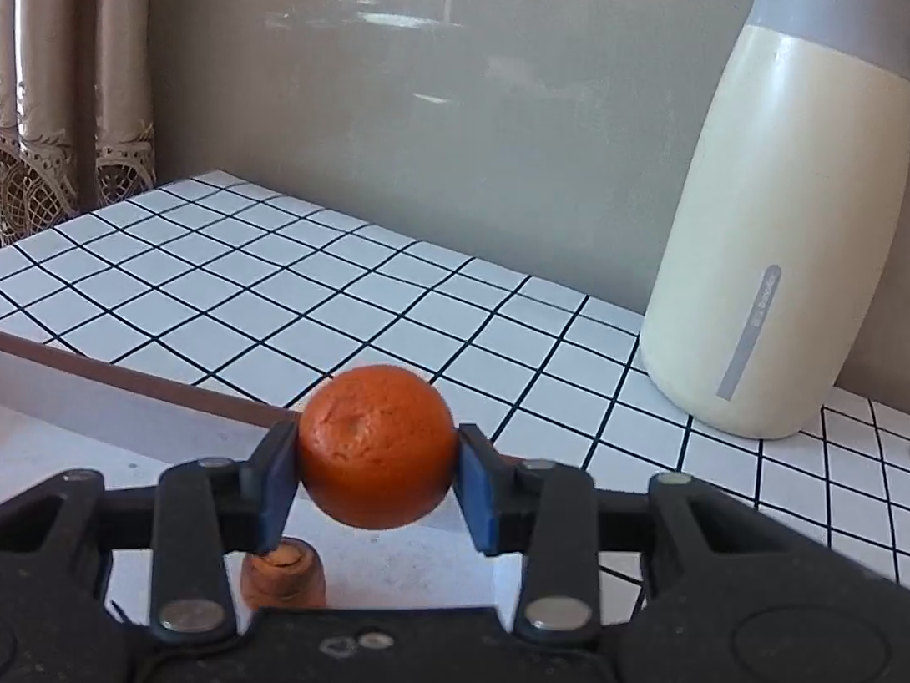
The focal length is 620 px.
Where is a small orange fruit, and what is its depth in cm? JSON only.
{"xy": [376, 432], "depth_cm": 13.1}
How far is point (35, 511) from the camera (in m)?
0.077
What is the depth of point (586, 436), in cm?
31.3
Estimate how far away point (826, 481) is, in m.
0.279
